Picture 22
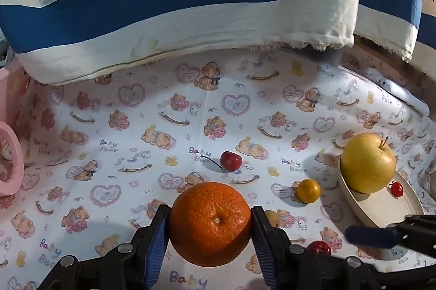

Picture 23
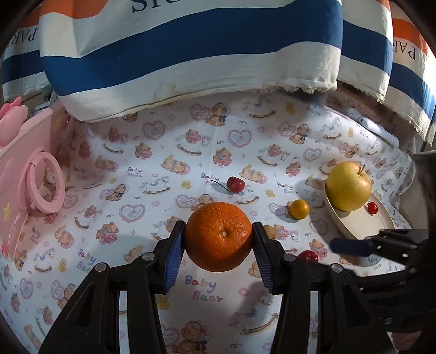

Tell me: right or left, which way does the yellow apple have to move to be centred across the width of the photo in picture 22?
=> left
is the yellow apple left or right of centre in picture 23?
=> right
